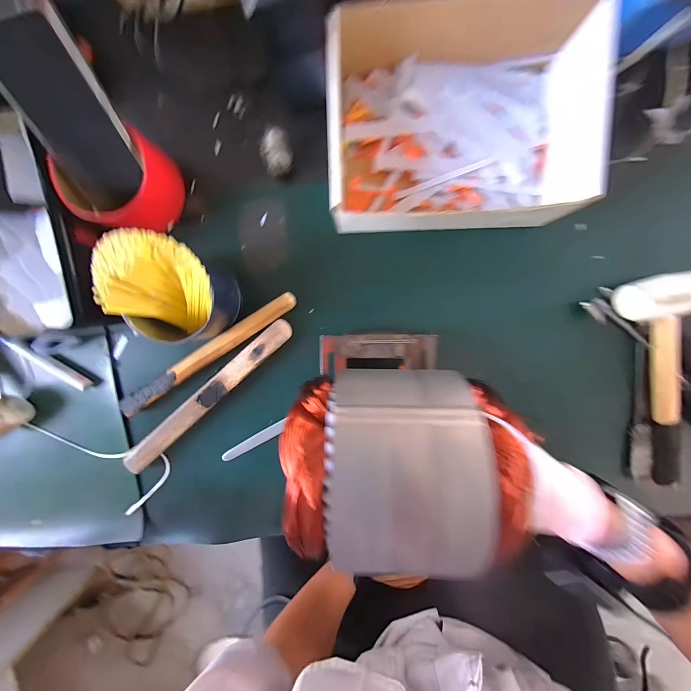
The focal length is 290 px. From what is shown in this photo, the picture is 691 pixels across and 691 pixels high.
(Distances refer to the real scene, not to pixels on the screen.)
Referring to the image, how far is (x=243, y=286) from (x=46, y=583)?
1491 millimetres

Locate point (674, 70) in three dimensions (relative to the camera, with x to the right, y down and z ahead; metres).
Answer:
(0.303, -0.254, 0.270)

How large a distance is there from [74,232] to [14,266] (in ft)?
0.279

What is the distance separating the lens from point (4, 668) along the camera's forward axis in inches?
40.72

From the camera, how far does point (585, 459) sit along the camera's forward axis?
15.45 inches

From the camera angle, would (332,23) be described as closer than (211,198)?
Yes

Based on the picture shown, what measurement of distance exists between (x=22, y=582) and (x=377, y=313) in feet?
4.886

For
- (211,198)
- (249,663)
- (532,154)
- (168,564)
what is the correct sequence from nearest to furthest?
(249,663) < (532,154) < (211,198) < (168,564)

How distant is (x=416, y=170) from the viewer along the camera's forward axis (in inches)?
13.00

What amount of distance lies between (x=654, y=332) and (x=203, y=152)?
0.578 m

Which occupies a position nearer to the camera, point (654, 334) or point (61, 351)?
point (654, 334)

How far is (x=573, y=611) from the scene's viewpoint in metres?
0.412

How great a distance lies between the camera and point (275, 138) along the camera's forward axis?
0.322 m

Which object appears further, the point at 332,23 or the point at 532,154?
the point at 532,154

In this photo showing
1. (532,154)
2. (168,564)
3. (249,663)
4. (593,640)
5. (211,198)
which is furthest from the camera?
(168,564)

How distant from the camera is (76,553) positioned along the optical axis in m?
1.127

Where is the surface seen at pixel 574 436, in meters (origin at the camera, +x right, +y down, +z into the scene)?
(0.308, 0.123, 0.395)

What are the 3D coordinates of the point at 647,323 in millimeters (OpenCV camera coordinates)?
(351, -26, 341)

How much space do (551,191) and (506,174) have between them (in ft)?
0.163

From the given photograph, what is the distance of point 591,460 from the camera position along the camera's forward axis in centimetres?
38.9

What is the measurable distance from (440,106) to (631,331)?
343 millimetres

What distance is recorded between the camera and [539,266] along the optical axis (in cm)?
37.2

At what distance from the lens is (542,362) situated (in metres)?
0.402
